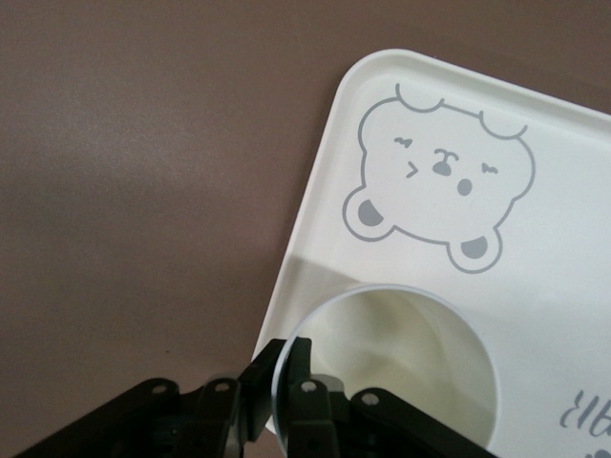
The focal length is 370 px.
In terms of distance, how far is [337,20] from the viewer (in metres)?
0.210

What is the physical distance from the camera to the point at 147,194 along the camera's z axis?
211 millimetres

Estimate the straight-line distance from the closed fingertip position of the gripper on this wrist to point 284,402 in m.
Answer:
0.039

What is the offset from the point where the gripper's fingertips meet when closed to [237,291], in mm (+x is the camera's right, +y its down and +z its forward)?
(-30, -29, 48)

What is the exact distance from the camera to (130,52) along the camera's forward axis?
8.29 inches

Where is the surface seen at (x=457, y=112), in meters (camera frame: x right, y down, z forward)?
(0.084, -0.068, 0.207)

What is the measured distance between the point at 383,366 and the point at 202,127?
6.62 inches

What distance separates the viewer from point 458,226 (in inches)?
8.21

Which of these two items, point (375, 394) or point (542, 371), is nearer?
point (375, 394)

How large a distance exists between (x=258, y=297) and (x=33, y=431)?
0.152 m

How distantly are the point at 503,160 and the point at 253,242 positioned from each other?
14.9 centimetres

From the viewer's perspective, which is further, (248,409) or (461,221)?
(461,221)

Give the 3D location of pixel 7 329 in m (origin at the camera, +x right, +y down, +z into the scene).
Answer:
(-0.174, 0.056, 0.212)

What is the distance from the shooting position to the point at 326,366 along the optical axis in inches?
8.05

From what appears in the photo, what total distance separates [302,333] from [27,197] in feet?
0.578

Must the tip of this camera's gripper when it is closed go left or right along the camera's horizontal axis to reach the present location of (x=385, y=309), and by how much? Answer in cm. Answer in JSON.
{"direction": "right", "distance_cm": 5.2}

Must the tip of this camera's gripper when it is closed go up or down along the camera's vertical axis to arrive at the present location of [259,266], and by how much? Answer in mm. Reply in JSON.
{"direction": "up", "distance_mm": 43}

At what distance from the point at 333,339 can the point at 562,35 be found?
0.217 metres

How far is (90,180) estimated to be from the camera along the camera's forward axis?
211 millimetres

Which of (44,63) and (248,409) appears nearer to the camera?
(248,409)

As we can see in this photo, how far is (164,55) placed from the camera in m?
0.211

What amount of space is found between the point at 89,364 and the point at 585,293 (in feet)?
0.947

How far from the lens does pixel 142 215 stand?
0.694ft

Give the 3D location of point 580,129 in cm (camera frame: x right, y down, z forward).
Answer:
(15.3, -5.9, 20.7)

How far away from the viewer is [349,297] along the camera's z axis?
0.204 meters
